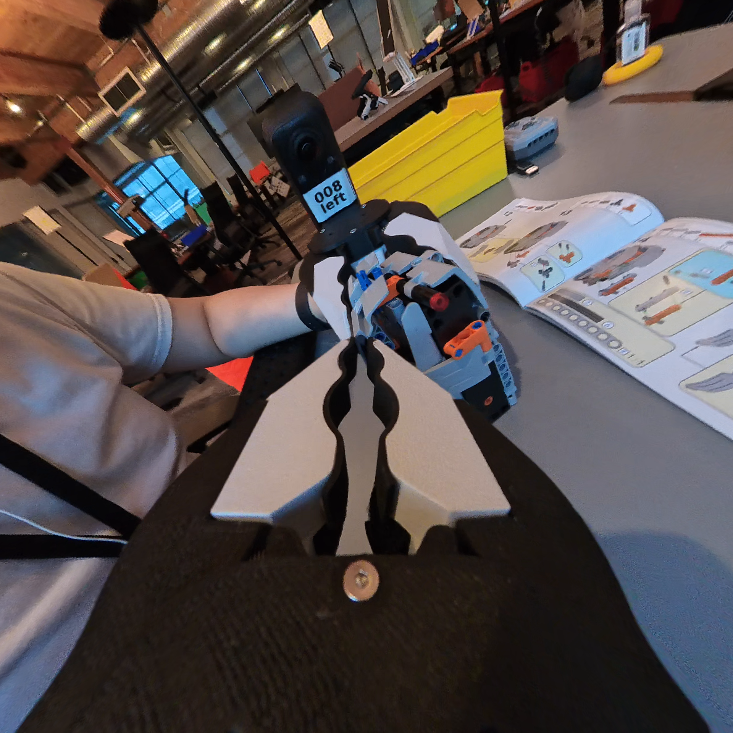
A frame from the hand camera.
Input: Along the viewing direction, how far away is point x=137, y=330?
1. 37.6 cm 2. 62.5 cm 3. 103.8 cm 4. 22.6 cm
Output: 1
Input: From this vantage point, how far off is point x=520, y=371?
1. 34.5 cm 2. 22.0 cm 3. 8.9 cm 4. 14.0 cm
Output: 2
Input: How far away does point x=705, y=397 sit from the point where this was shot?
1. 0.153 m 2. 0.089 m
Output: 1
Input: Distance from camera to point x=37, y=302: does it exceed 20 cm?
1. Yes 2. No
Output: 1
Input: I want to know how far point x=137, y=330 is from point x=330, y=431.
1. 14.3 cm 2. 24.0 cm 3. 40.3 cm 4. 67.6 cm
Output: 3
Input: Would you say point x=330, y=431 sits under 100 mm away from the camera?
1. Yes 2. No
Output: 1
